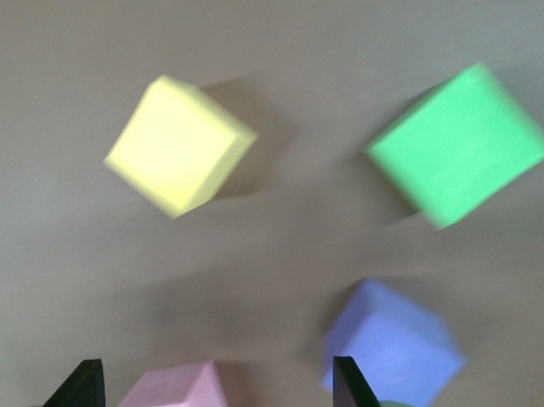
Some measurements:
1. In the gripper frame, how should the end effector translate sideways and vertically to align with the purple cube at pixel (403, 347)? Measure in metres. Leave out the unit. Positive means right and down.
[+0.107, +0.022]
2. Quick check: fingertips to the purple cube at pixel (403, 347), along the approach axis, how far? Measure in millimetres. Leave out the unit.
64
